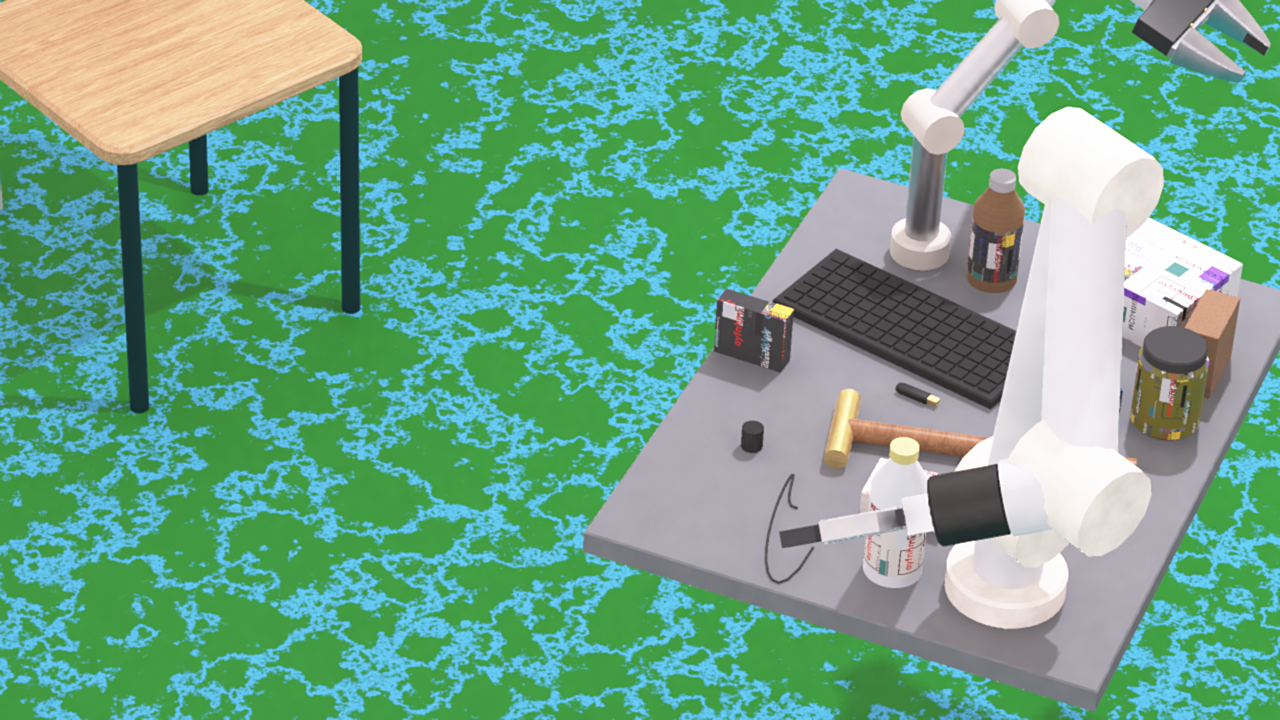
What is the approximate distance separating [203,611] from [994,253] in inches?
51.96

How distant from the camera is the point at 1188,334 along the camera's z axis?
4.420 m

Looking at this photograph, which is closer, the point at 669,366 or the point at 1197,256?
the point at 1197,256

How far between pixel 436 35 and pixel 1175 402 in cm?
233.7

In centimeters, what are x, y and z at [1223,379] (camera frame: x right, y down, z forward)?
(66.5, 2.2, 453.8)

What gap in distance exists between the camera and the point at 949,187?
6189 mm

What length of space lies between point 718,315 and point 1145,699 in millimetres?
1086

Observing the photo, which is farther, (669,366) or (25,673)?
(669,366)

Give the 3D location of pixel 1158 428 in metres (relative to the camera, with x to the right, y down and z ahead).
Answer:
(0.577, 0.076, 4.430)

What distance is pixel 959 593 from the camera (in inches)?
164.89

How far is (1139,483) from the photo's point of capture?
3.840 meters

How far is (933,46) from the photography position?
256.00 inches

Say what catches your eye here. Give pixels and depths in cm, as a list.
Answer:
- keyboard (904,325): 456.8 cm

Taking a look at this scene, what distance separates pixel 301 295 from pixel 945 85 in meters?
1.606

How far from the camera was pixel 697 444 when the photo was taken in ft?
14.468

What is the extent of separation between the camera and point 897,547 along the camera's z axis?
419.6cm

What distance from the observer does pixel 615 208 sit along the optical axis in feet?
20.054

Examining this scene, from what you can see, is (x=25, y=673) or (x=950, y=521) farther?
(x=25, y=673)
